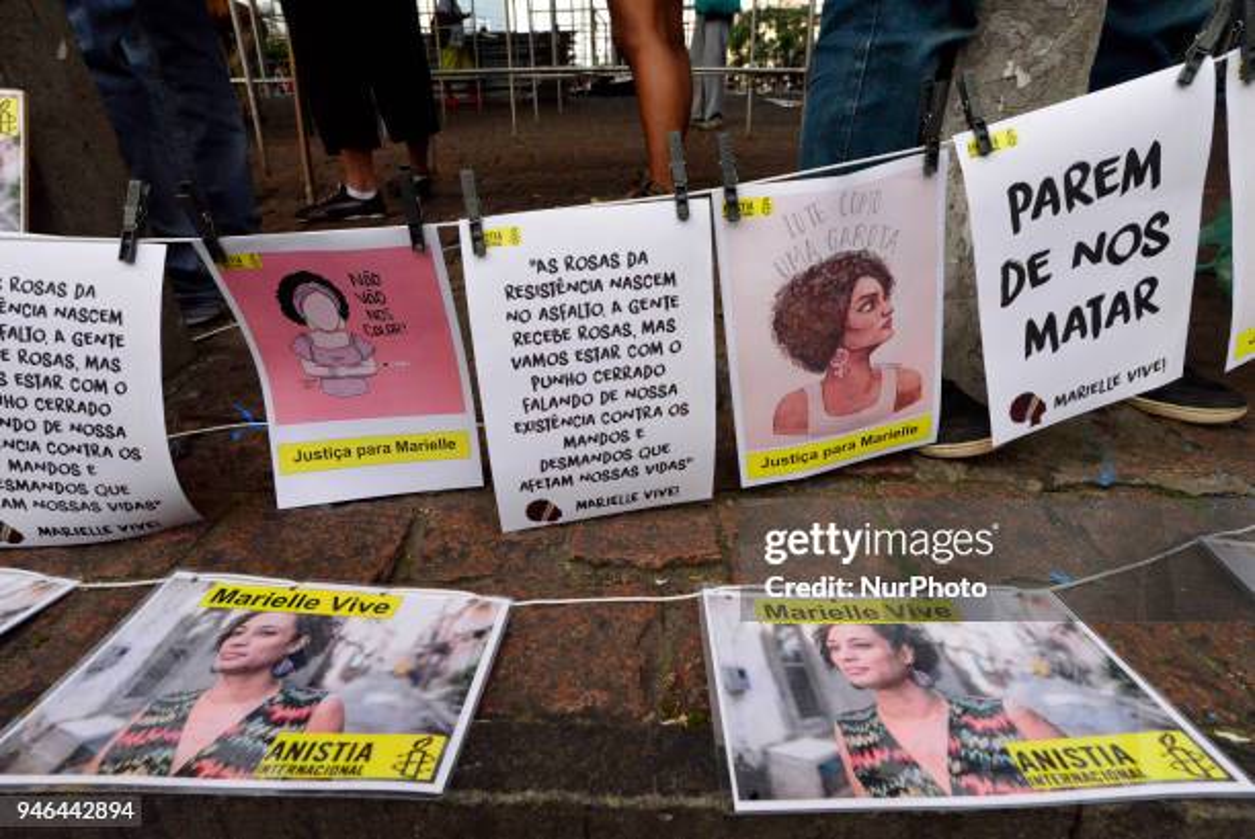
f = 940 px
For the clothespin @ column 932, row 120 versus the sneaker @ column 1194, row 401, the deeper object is the sneaker.
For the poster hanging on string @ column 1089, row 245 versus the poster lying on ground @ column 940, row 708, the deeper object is the poster hanging on string.
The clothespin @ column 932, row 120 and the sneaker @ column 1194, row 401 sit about 462 mm from each other.
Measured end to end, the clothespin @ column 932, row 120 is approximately 75 mm.
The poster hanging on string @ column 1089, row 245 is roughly 200 mm across.
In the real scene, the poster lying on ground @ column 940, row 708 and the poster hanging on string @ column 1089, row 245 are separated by 443 mm, point to point.
